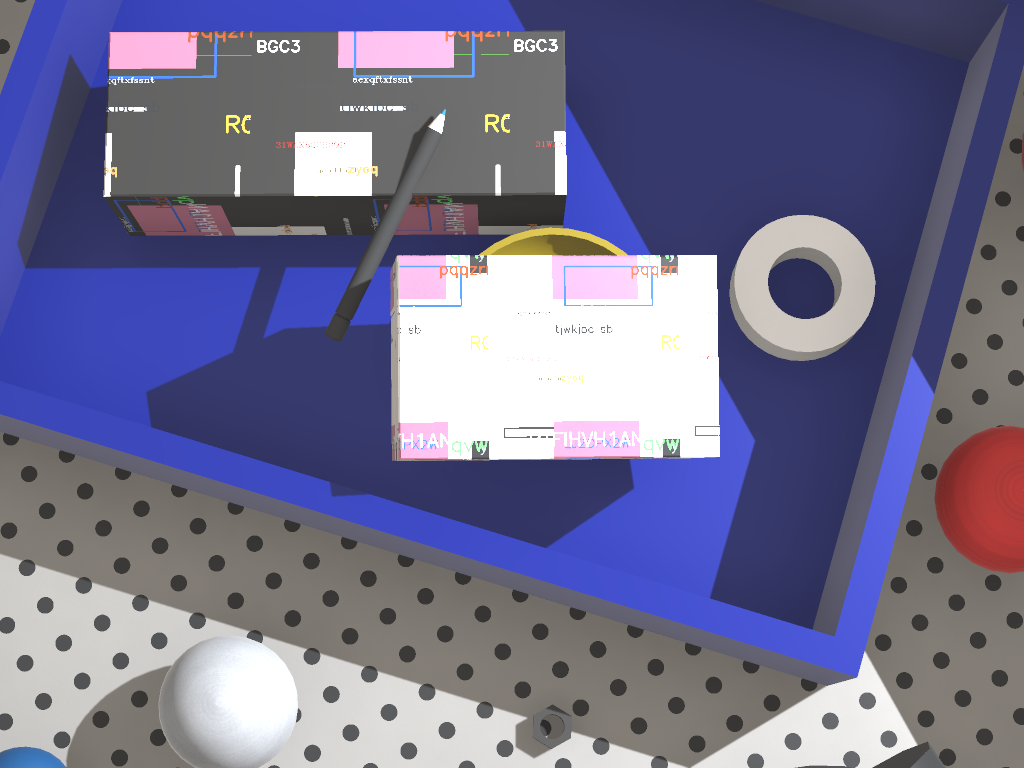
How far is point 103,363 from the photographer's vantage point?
88.9cm

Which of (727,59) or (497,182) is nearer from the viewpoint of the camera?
(497,182)

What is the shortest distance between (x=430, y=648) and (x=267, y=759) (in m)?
0.087

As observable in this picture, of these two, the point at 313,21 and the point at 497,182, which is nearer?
the point at 497,182

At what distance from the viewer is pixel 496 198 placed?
2.769 feet

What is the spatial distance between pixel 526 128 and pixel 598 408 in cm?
13.1

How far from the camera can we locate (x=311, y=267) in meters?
0.897

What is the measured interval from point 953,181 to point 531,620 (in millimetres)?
257

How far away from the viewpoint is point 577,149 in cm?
90.8

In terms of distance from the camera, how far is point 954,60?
3.010 feet

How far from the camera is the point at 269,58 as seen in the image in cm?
84.9

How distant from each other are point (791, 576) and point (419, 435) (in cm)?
19.1

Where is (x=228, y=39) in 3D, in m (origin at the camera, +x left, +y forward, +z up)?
(0.119, 0.851, 0.144)

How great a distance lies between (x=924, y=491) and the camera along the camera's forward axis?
0.883 meters

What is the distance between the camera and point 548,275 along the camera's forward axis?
789 mm

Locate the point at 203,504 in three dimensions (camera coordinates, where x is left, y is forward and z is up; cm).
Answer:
(13.4, 88.0, -5.2)

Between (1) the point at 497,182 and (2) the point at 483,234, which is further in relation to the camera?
(2) the point at 483,234
